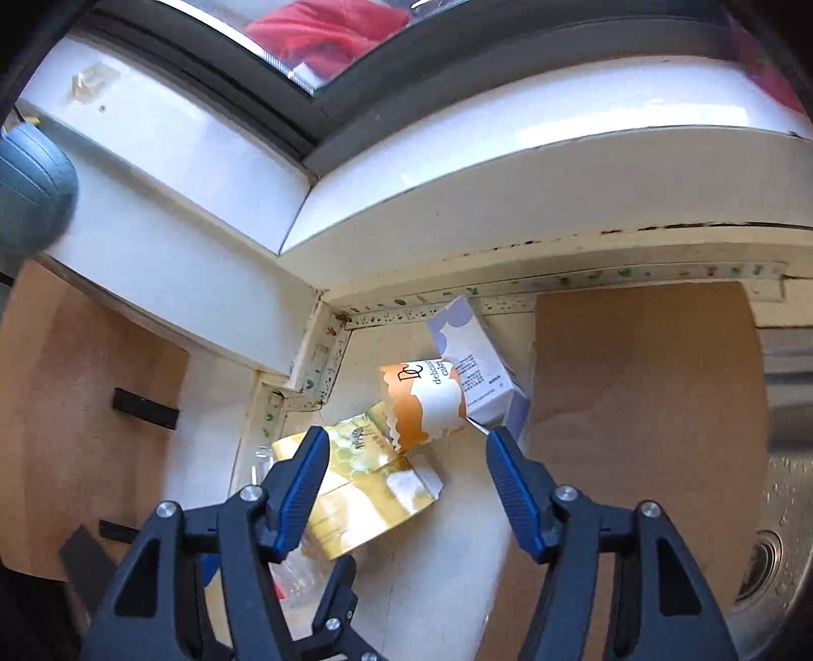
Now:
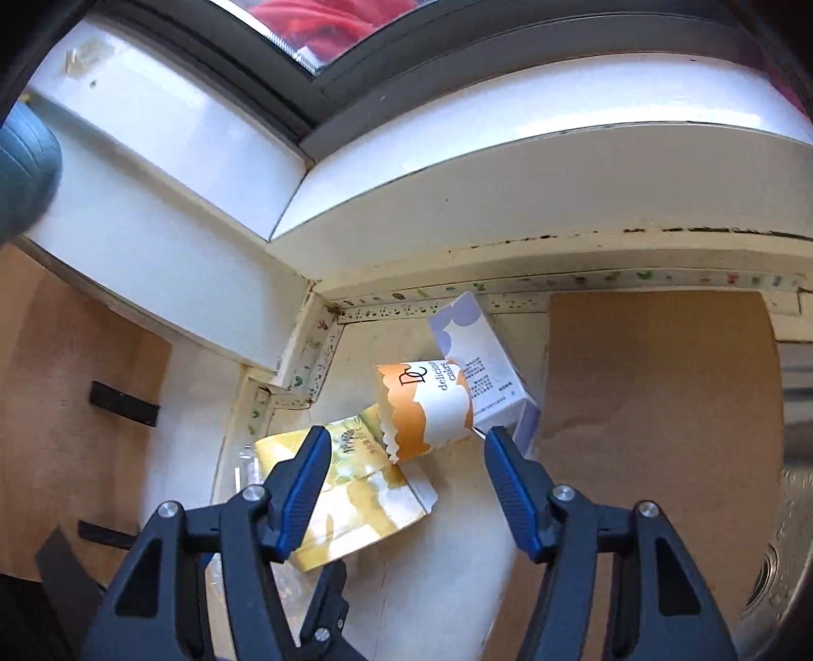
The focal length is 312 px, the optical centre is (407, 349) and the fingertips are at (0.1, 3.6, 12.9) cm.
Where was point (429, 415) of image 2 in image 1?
[425, 407]
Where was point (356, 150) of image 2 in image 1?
[356, 166]
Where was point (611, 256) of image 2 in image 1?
[591, 257]
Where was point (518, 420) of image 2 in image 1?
[506, 410]
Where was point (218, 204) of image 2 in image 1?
[227, 220]
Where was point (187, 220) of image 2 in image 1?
[198, 236]
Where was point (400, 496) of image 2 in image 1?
[410, 485]
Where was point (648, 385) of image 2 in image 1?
[629, 375]
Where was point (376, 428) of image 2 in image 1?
[383, 424]
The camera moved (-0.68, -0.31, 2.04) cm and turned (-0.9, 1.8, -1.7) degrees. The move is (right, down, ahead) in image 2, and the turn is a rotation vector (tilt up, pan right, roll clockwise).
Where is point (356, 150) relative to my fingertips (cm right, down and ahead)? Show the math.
Match in image 1: (356, 166)
Lens distortion: too large to triangulate
Estimated depth ≈ 23.1 cm
Right of the camera ≈ -4.5 cm
Down from the camera ≈ -17.4 cm
Offset = (right, down, depth) - fingertips = (-4.5, -17.4, 23.1) - (0.1, 3.6, 12.9) = (-4.6, -21.0, 10.2) cm
If I closed now, would that point be between the fingertips? no
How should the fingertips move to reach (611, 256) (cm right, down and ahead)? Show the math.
Match in image 1: (591, 257)
Lens distortion: too large to triangulate
Estimated depth ≈ 15.3 cm
Right of the camera ≈ 12.3 cm
Down from the camera ≈ -5.6 cm
Offset = (right, down, depth) - fingertips = (12.3, -5.6, 15.3) - (0.1, 3.6, 12.9) = (12.2, -9.2, 2.4) cm
If I closed now, would that point be between the fingertips? no
